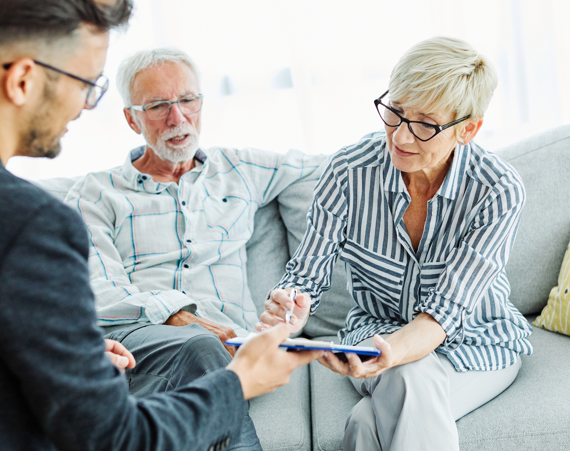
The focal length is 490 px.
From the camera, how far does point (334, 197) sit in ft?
4.71

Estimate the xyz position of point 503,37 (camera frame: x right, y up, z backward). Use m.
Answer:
(1.00, 0.86, -2.25)

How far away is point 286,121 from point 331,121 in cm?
22

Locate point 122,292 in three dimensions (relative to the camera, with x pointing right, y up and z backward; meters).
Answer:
(-0.53, -0.22, -1.62)

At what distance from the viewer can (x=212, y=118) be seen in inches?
93.1

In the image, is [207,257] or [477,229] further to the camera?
[207,257]

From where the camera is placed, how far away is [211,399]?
2.54 ft

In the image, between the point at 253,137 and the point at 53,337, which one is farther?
the point at 253,137

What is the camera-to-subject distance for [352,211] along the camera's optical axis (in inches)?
56.2

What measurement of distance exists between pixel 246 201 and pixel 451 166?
834mm

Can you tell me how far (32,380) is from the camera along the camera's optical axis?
0.63m

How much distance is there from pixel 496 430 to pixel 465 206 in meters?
0.57

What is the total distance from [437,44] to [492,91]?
0.20m

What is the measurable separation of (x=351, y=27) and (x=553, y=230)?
1233mm

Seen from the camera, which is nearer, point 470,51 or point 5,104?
point 5,104

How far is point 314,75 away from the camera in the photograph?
7.59ft

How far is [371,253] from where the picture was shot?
1.41 meters

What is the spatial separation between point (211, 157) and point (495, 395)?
1.33 m

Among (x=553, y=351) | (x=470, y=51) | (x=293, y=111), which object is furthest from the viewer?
(x=293, y=111)

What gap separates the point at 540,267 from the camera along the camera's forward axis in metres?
1.75

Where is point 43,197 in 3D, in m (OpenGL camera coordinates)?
(-0.33, 0.04, -0.66)

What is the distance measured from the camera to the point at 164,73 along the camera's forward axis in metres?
1.89

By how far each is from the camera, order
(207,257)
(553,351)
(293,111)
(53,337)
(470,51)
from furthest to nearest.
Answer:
(293,111)
(207,257)
(553,351)
(470,51)
(53,337)
